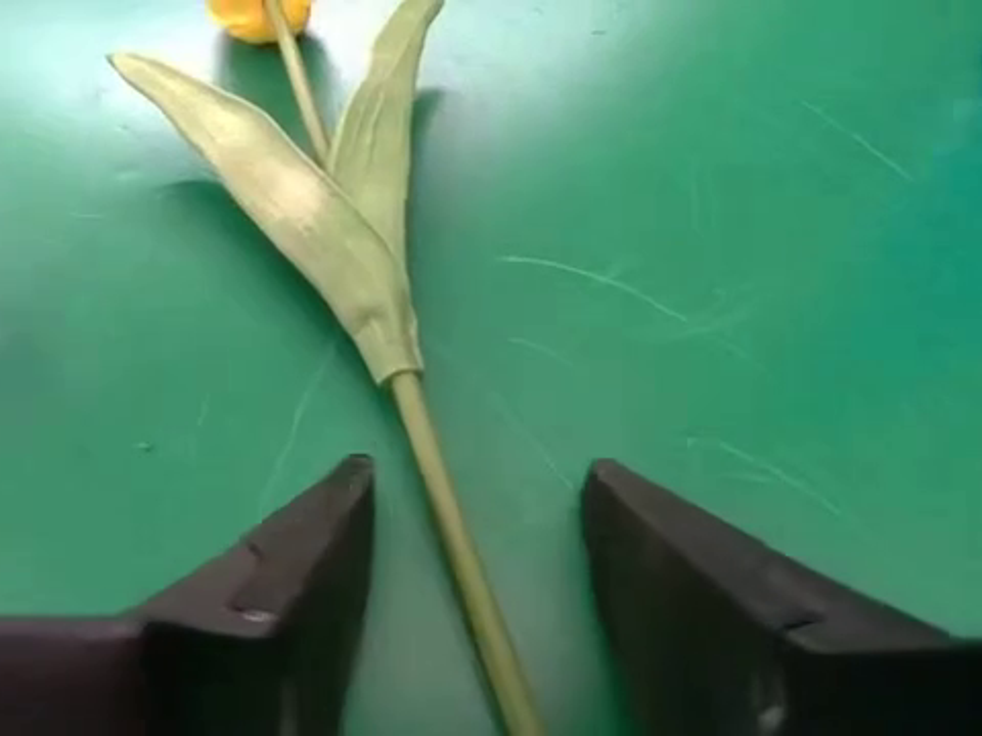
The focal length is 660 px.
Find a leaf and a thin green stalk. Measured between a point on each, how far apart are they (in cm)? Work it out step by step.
Leaf: at (285, 193), depth ≈ 11.6 cm
Thin green stalk: at (504, 671), depth ≈ 9.1 cm
Difference across the image ≈ 8.0 cm
Depth difference = 11.6 − 9.1 = 2.5 cm
Distance = √(difference across the image² + depth difference²) = √(8.0² + 2.5²) = 8.4 cm
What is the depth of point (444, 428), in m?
0.114
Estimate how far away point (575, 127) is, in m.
0.161
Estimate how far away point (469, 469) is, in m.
0.110
